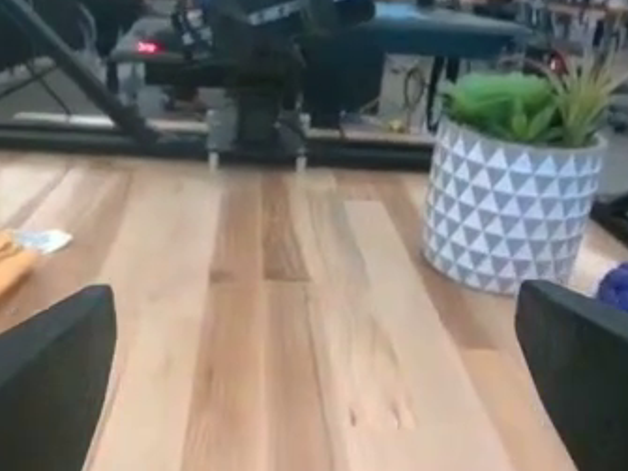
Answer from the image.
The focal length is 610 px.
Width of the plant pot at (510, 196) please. 11.9 centimetres.
